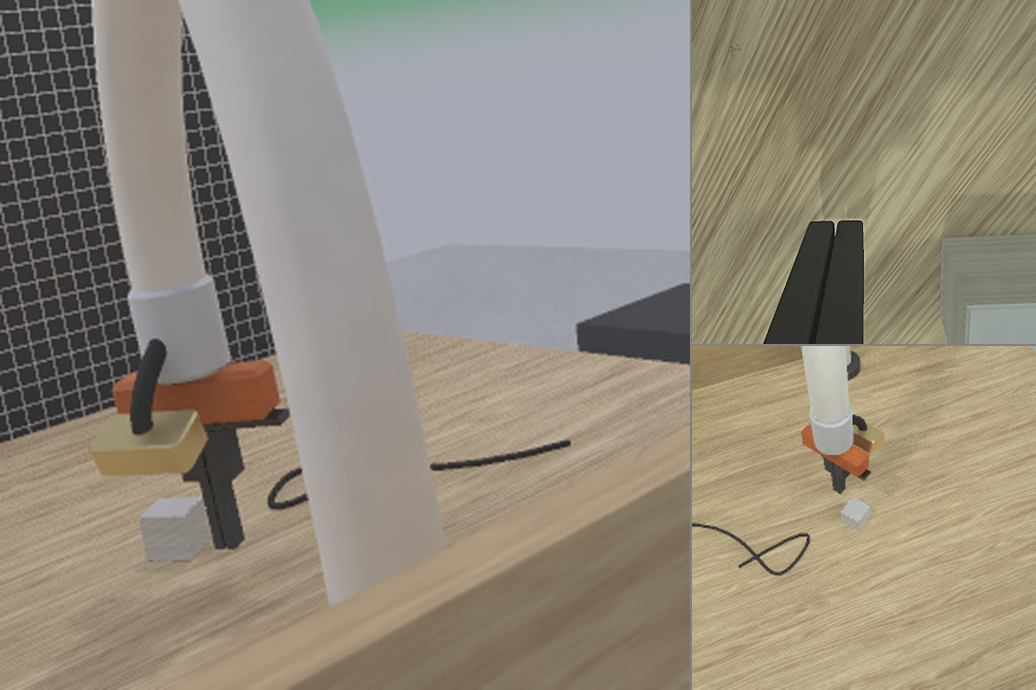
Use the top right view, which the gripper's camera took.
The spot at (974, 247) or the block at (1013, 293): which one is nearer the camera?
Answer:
the block at (1013, 293)
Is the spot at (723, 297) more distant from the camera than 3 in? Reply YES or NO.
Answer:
YES
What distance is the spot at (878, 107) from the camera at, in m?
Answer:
0.097 m
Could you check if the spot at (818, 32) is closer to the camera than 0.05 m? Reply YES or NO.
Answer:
NO
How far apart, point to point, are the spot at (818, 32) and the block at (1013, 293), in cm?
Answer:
9.4 cm
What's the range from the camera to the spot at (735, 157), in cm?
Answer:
10.4 cm
